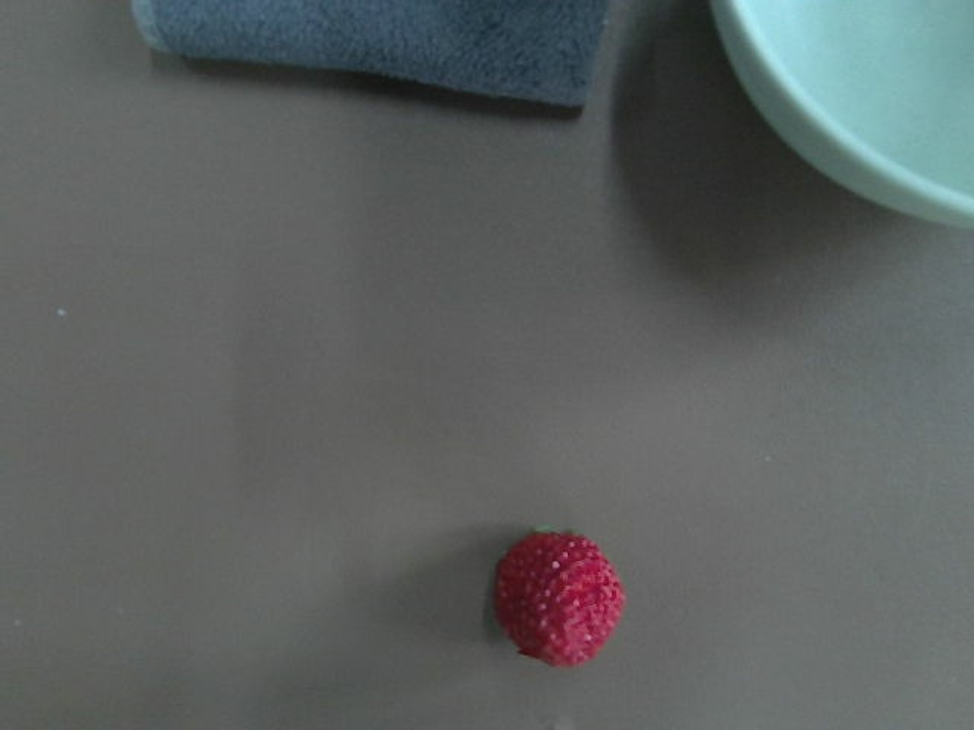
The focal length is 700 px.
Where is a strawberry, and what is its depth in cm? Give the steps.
Pixel: (559, 596)
Endpoints: (518, 542), (597, 652)
Span in pixels = √((597 - 518)² + (652 - 542)²) = 135 px
Physical span ≈ 3.2 cm
Depth = focal length × physical span / span in pixels = 700 × 3.2 / 135 = 16.6 cm
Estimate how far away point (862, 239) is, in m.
0.184
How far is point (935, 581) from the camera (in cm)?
18.3
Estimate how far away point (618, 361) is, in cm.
19.0
